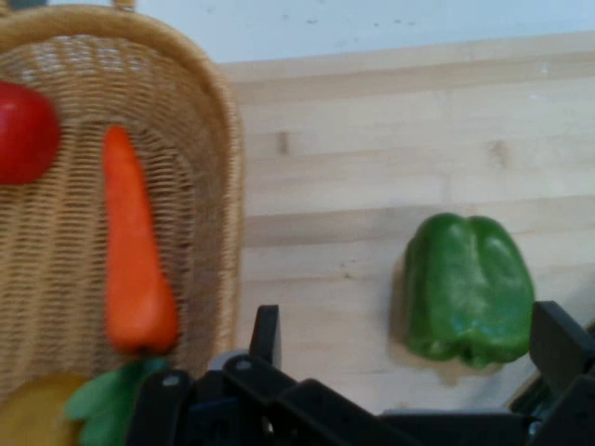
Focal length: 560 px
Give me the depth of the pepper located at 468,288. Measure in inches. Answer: approx. 12 in
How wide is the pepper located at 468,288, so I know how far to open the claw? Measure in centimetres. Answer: approx. 7 cm
